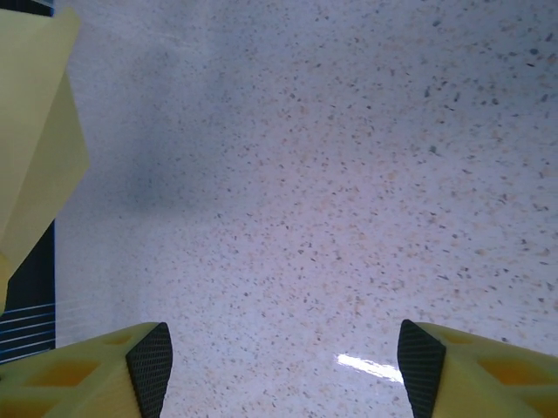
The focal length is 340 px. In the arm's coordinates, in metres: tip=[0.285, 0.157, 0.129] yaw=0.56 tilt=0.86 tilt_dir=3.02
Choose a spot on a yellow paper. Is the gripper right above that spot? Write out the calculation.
Yellow paper: at (44, 151)
Spot straight below the gripper: (436, 282)
Gap right in the picture ≈ -0.201 m
Gap up in the picture ≈ 0.080 m
Picture right, in the arm's axes = (cos(yaw), sin(yaw)) = (cos(0.56), sin(0.56)) = (0.847, 0.531)
Picture up, in the arm's axes = (-sin(yaw), cos(yaw)) = (-0.531, 0.847)
Move = gap right × picture right + gap up × picture up = -0.201 × (0.847, 0.531) + 0.080 × (-0.531, 0.847) = (-0.213, -0.039) m
Goal = tip + move = (0.285, 0.157) + (-0.213, -0.039) = (0.072, 0.118) m
Distance to move = √((-0.213)² + (-0.039)²) = 0.217 m
Lined up (within 0.02 m)? 0.217 ≥ 0.02, so no
